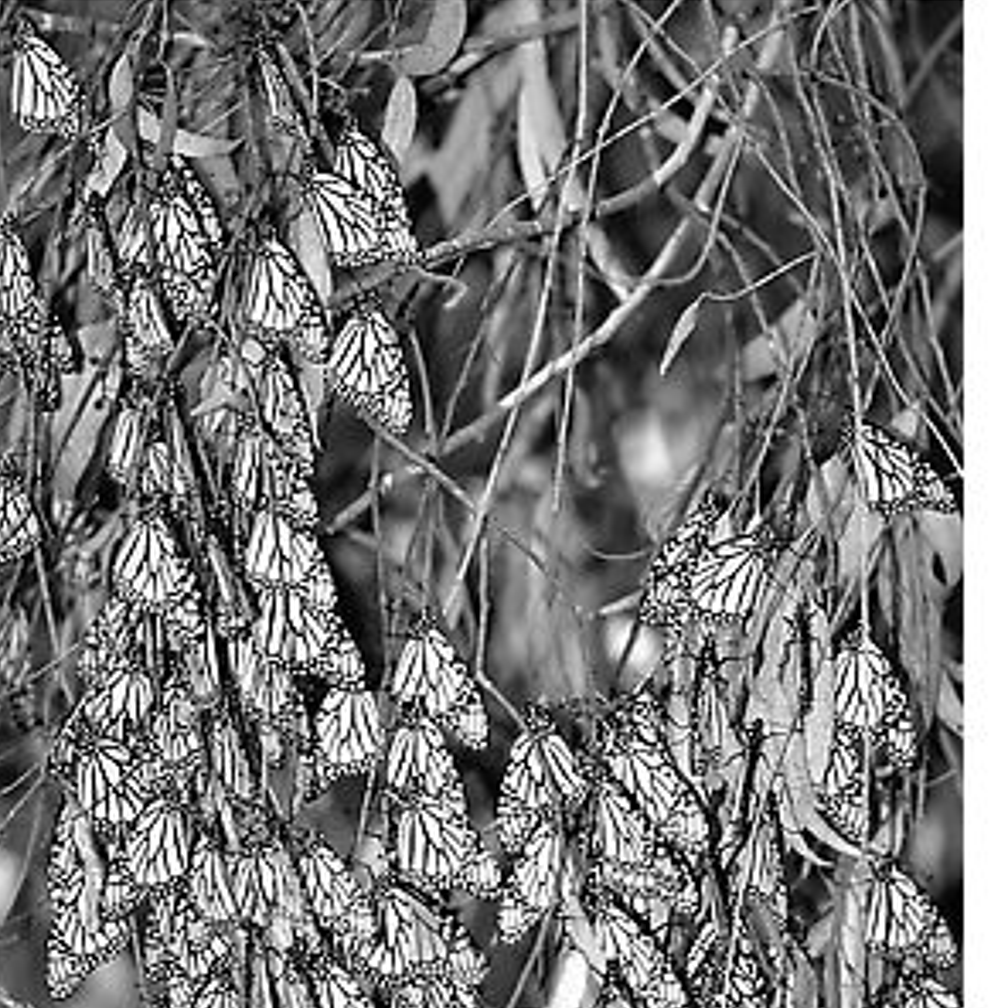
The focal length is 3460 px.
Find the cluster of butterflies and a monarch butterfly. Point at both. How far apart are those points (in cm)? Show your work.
Cluster of butterflies: at (386, 921), depth ≈ 127.6 cm
Monarch butterfly: at (175, 240), depth ≈ 126.9 cm
Offset across the image ≈ 26.2 cm
Depth offset = 127.6 − 126.9 = 0.7 cm
Total distance = √(offset across the image² + depth offset²) = √(26.2² + 0.7²) = 26.2 cm
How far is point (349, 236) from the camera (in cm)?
125.9
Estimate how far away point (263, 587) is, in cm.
125.6
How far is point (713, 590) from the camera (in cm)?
126.3
